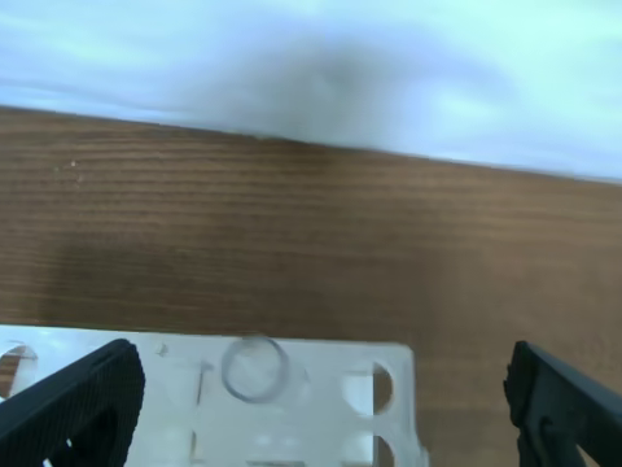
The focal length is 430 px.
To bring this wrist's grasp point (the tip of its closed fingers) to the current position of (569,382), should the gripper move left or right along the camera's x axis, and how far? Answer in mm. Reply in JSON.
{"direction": "right", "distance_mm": 44}

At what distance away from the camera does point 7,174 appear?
10.51 inches

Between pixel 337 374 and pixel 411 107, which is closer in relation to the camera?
pixel 337 374

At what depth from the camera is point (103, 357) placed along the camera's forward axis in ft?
0.295

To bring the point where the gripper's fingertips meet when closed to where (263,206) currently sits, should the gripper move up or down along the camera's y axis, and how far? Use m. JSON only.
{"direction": "up", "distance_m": 0.048}

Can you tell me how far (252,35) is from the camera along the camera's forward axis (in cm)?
21.5

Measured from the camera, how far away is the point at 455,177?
0.932 feet

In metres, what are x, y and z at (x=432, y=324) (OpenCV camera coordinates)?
(0.071, 0.054, 0.246)

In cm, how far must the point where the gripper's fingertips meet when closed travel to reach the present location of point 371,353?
5.7

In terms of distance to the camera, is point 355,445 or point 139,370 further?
point 355,445

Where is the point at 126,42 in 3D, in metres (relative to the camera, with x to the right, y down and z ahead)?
(-0.098, -0.101, 0.227)

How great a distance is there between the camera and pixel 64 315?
0.774ft

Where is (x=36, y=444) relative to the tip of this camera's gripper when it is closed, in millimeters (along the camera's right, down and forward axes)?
(-46, 2, -32)

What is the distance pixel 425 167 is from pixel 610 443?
23.7cm

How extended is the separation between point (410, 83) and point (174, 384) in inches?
7.41

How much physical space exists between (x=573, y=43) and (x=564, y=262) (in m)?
0.134

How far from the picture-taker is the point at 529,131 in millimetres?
253

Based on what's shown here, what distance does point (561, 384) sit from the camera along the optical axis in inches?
3.03

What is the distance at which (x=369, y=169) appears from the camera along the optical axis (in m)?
0.282

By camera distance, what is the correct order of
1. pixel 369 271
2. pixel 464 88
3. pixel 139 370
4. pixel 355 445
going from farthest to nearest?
pixel 369 271 > pixel 464 88 > pixel 355 445 > pixel 139 370

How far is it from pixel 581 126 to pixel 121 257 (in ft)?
0.920

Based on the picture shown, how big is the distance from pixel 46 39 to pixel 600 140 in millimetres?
324

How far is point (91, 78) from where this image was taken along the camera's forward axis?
0.835ft

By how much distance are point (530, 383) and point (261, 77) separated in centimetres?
20.7

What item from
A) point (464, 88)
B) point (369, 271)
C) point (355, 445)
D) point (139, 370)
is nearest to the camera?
point (139, 370)

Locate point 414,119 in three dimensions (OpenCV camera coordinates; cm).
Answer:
(6.3, -6.9, 25.6)

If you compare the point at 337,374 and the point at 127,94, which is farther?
the point at 127,94
